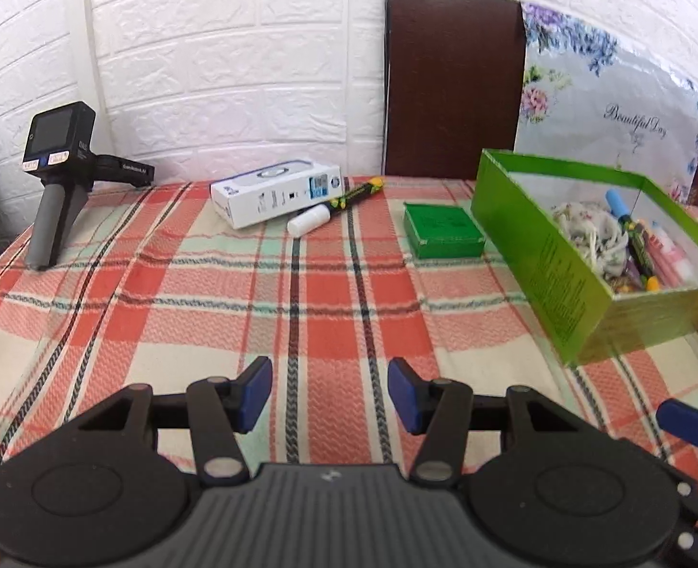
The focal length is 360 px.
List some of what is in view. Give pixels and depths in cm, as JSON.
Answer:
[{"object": "flat green box", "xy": [443, 231], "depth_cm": 29.6}, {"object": "plaid tablecloth", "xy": [318, 308], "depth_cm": 25.3}, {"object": "green open box", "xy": [573, 288], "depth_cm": 20.4}, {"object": "white carton", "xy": [275, 197], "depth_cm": 31.1}, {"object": "white cap", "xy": [309, 221], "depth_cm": 32.1}]

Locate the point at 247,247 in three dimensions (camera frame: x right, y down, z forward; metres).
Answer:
(-0.089, -0.032, 0.305)

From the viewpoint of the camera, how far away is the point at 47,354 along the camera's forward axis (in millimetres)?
200

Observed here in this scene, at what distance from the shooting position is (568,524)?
0.04 m

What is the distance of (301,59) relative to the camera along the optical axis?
1.164ft

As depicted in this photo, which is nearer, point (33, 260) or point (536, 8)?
point (33, 260)

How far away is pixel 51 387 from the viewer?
17.9 centimetres

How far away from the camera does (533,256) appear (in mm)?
250

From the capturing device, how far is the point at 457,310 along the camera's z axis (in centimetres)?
25.2

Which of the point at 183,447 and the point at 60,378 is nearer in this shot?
the point at 183,447

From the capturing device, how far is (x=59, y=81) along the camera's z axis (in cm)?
30.7

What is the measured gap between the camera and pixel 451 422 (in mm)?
78

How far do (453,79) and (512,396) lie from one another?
39.2cm

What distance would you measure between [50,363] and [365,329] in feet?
0.79

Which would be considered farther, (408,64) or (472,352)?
(408,64)

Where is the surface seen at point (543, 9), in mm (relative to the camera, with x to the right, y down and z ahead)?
(248, -336, 296)

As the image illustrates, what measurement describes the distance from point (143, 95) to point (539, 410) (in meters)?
0.49

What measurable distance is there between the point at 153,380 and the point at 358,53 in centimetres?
38.9
